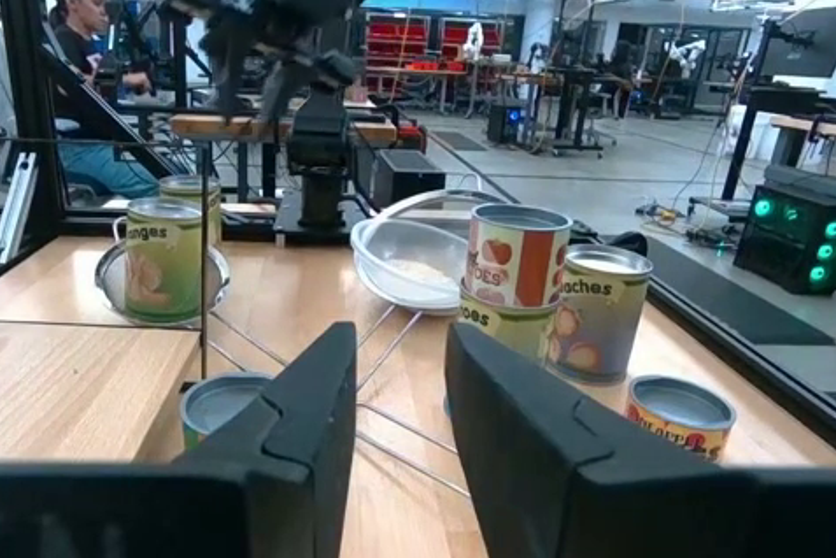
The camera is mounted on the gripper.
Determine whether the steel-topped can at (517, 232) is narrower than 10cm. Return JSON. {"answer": true}
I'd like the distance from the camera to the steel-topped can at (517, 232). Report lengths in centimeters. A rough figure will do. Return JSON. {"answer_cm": 35}
